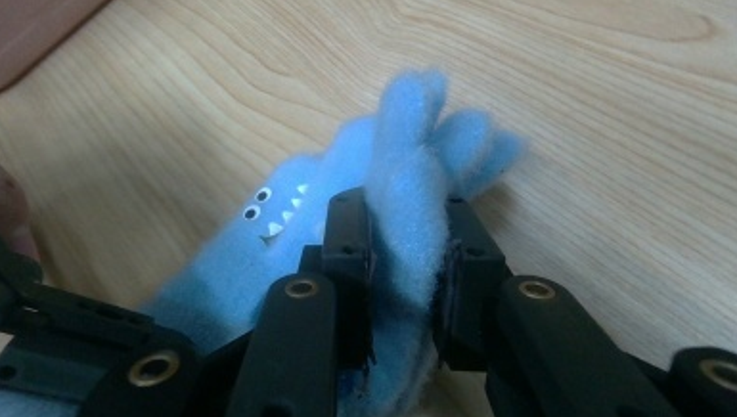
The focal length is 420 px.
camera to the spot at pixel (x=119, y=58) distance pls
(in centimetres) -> 20 centimetres
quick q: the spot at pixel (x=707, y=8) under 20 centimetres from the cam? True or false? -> true
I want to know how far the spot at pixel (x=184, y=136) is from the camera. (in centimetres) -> 17 centimetres
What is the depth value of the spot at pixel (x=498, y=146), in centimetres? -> 12 centimetres
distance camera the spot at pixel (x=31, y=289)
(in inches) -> 3 inches
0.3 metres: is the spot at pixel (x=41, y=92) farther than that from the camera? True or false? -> false
